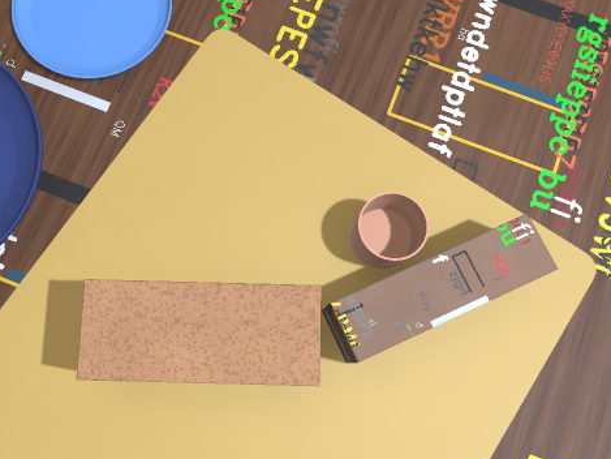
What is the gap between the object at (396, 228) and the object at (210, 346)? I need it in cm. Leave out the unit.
5.3
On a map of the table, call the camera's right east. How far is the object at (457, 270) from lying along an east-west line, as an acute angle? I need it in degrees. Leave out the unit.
25
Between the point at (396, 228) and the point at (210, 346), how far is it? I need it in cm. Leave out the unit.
19.3
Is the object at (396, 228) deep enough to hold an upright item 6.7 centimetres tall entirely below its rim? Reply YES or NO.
NO.
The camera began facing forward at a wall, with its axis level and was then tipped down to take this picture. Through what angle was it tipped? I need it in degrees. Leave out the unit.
76
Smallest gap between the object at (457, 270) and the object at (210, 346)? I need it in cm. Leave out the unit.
1.1
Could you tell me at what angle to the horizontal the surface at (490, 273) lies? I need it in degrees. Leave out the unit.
0
